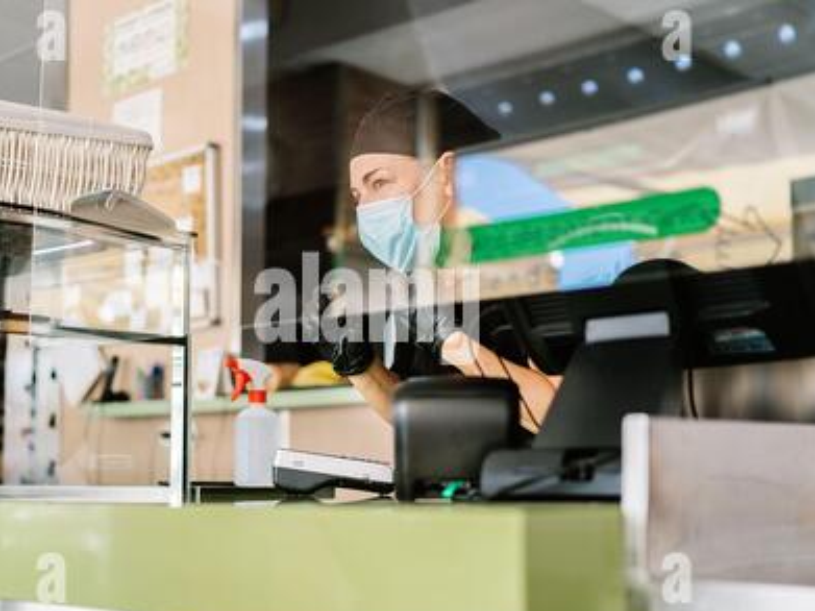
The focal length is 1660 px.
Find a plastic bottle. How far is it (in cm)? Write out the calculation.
Position in the image: (253, 426)
Endpoints: (249, 359), (257, 486)
Size in the image = sqrt((257 - 249)**2 + (486 - 359)**2) = 127 px
True size ~ 23.0 cm
Distance from the camera = focal length * true size / size in the image = 1660 * 23.0 / 127 = 300.6 cm
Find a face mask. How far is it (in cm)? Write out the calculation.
Position in the image: (399, 232)
Endpoints: (359, 207), (434, 257)
Size in the image = sqrt((434 - 359)**2 + (257 - 207)**2) = 90 px
True size ~ 15.8 cm
Distance from the camera = focal length * true size / size in the image = 1660 * 15.8 / 90 = 291.4 cm
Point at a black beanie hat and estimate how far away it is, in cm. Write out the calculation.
Position in the image: (403, 126)
Endpoints: (355, 132), (492, 128)
Size in the image = sqrt((492 - 355)**2 + (132 - 128)**2) = 137 px
True size ~ 25.4 cm
Distance from the camera = focal length * true size / size in the image = 1660 * 25.4 / 137 = 307.8 cm
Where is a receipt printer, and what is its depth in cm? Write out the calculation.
Position in the image: (451, 430)
Endpoints: (394, 474), (511, 382)
Size in the image = sqrt((511 - 394)**2 + (474 - 382)**2) = 149 px
True size ~ 17.8 cm
Distance from the camera = focal length * true size / size in the image = 1660 * 17.8 / 149 = 198.3 cm
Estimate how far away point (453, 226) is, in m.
2.911
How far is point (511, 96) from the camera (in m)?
3.277
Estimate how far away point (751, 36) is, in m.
2.990
